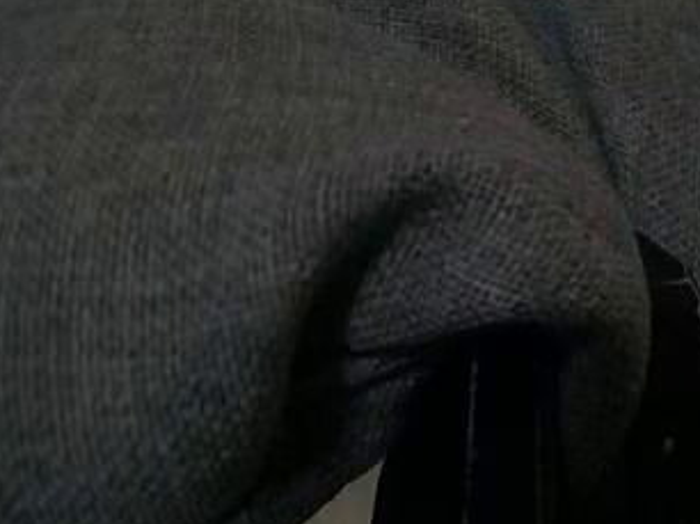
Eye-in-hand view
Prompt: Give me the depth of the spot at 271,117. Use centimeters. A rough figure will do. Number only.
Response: 8

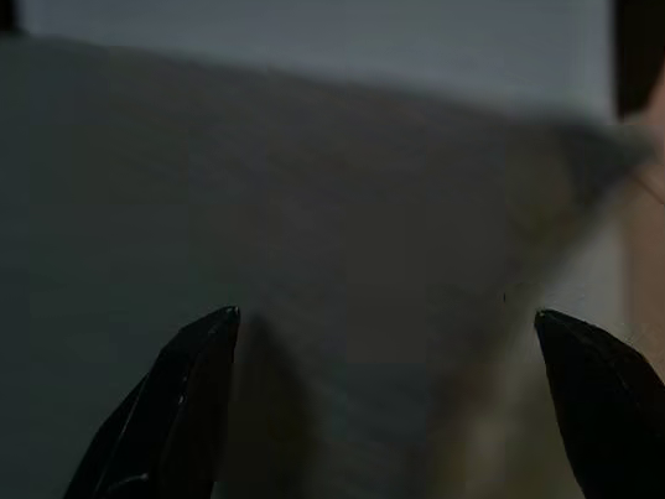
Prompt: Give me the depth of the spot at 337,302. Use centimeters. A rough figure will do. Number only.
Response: 12

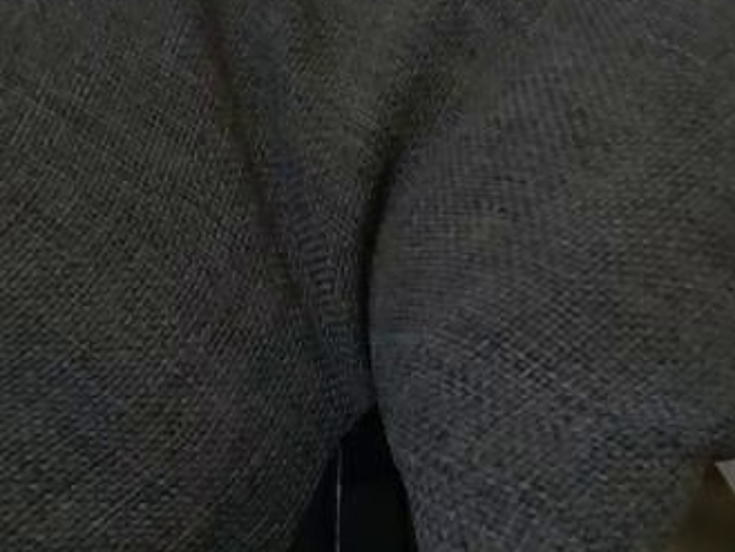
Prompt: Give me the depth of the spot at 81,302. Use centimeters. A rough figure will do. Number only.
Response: 9

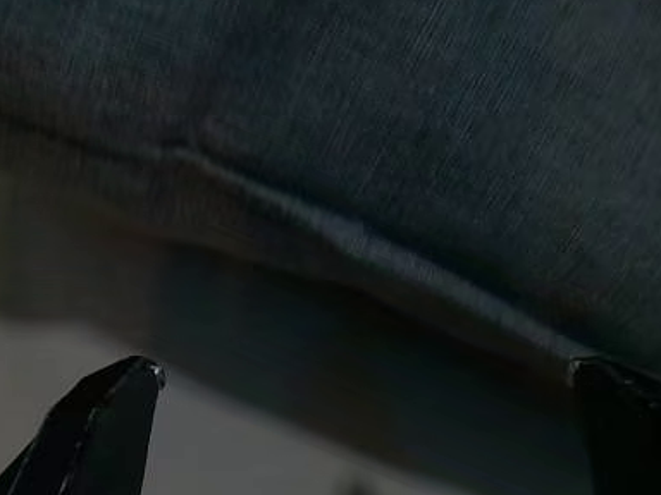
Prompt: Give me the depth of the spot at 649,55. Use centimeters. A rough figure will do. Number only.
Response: 12

